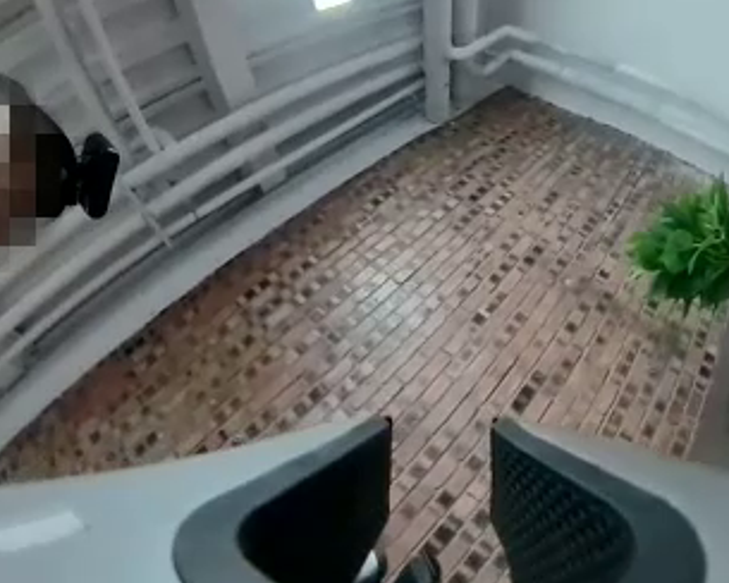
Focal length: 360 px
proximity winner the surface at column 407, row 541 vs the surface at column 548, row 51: The surface at column 407, row 541.
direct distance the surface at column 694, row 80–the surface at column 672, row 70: 0.14 meters.
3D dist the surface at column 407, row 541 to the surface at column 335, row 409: 0.48 meters.
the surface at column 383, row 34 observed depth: 2.08 meters.
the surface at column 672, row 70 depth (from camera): 1.31 meters.
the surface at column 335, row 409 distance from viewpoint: 1.26 meters.
